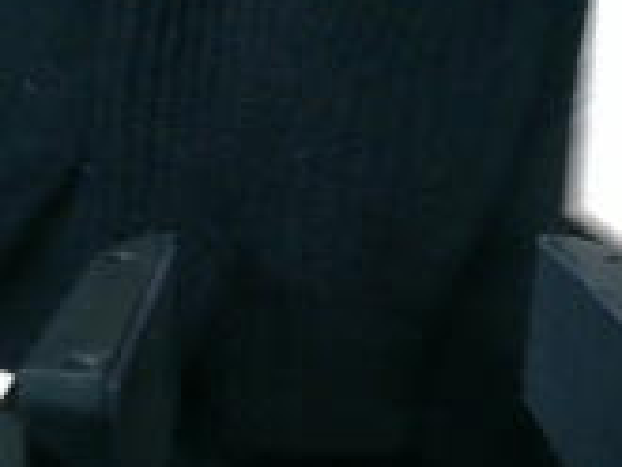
the ribbed cuff at (x=337, y=80) depth (from camera): 129 millimetres
nearest pick (point (x=81, y=416), point (x=393, y=227)): point (x=81, y=416)
point (x=518, y=261) camera range: 125 millimetres
point (x=469, y=239) depth value: 125 millimetres
direct distance point (x=190, y=235)–the ribbed cuff at (x=337, y=80): 35 millimetres
